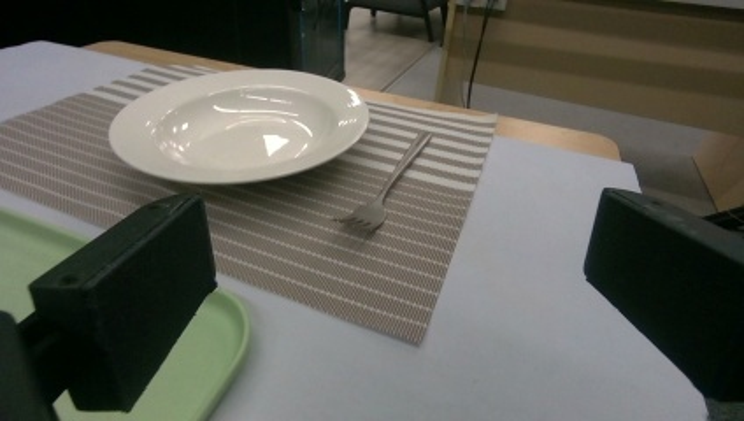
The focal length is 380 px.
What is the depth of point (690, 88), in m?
1.249
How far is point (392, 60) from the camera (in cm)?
277.4
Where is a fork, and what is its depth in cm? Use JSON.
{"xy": [367, 216], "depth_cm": 28.1}
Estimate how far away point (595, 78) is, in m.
1.328
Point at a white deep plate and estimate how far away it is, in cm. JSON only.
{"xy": [241, 127], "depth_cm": 36.7}
